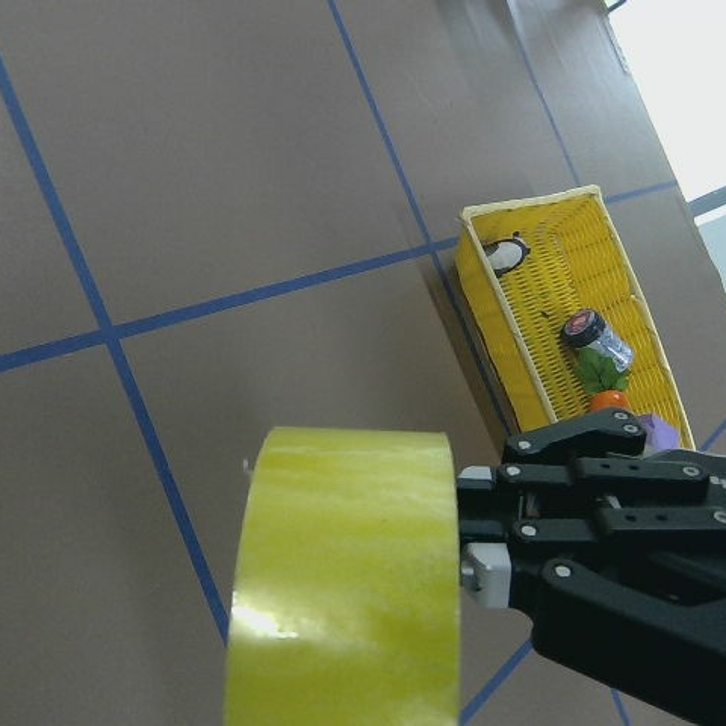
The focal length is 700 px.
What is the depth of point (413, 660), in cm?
16.3
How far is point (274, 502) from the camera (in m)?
0.188
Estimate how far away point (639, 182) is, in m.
1.161
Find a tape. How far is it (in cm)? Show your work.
Pixel: (345, 573)
Opposite edges: (235, 577), (459, 577)
Size in the image = 459 - 235 = 224 px
Actual size ≈ 5.5 cm
Distance from the camera = focal length * actual size / size in the image = 700 * 5.5 / 224 = 17.2 cm
